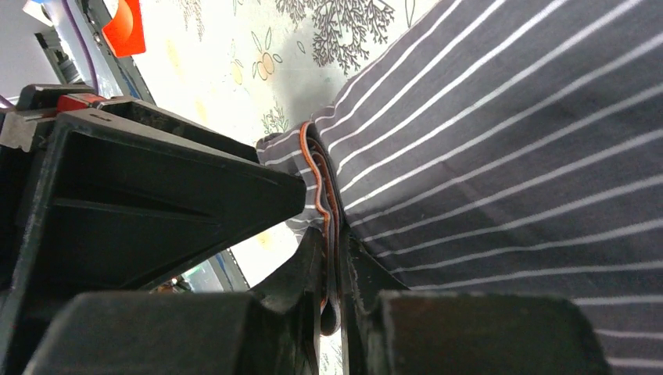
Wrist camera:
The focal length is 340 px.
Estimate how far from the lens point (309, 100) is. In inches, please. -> Maybe 5.6 inches.
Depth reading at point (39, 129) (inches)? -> Depth: 3.5 inches.
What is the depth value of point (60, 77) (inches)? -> 78.7 inches.
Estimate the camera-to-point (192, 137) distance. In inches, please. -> Roughly 5.9 inches.
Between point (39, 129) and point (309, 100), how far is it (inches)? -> Somewhere around 3.5 inches.
